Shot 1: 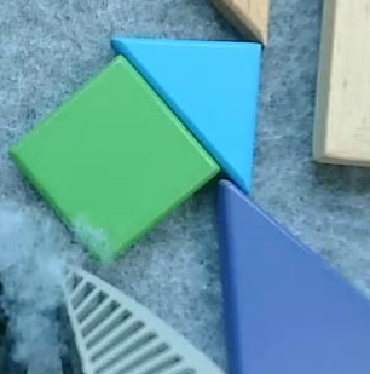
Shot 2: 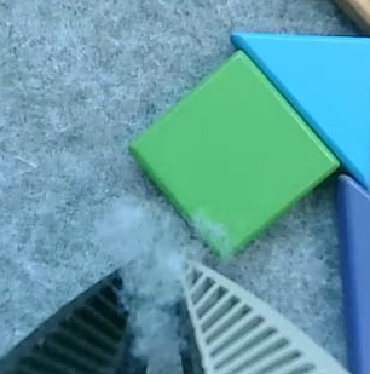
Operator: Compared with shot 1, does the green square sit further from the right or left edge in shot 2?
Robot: left
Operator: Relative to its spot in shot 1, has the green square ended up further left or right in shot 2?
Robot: right
